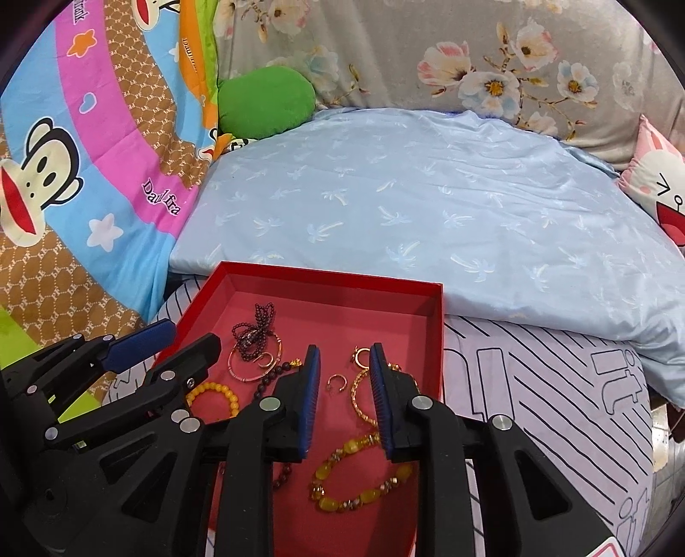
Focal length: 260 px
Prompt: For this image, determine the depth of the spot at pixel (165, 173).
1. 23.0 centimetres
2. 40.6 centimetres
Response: 2

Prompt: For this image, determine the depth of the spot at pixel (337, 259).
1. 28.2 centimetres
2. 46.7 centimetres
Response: 1

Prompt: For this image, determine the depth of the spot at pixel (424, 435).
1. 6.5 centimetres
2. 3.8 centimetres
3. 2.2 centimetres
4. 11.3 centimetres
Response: 1

